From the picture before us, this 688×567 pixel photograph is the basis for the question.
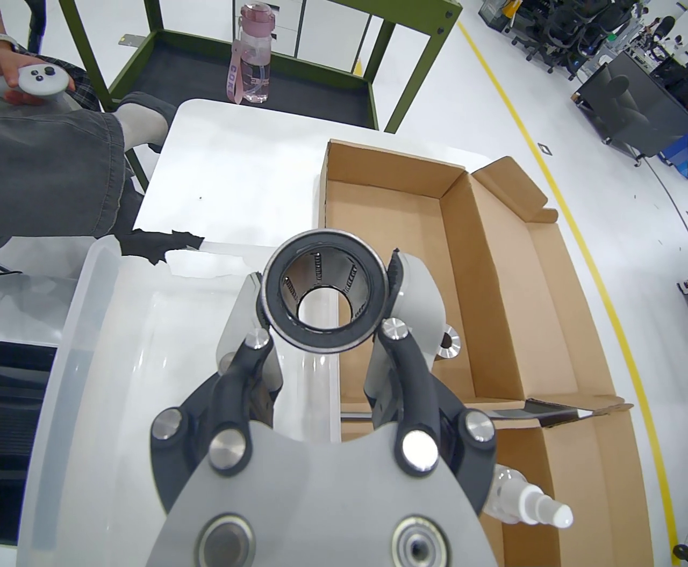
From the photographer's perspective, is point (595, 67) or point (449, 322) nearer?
point (449, 322)

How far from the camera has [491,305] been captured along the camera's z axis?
307 millimetres

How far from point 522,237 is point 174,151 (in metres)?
0.565

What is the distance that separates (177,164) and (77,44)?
1.192 ft

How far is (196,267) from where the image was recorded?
9.51 inches

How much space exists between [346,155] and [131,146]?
0.405 m

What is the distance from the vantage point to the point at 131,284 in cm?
27.2

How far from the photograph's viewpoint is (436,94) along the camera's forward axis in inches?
70.42

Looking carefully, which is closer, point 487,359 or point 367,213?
point 487,359

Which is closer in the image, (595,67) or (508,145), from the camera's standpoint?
(508,145)

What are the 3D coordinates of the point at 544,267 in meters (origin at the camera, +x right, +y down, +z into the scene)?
(0.369, -0.014, 0.440)

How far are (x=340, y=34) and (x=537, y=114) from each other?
1.942m

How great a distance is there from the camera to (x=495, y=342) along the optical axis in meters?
0.294

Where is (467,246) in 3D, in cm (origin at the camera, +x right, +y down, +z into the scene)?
(18.4, -4.0, 35.7)

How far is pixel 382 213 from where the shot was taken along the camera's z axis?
15.30 inches

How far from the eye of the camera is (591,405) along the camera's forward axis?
0.246 m

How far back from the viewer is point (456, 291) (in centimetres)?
36.3

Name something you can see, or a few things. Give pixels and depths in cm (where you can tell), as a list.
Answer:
- pink bottle (251, 55): 60.9 cm
- green cart (308, 93): 77.1 cm
- linear bearing (325, 290)
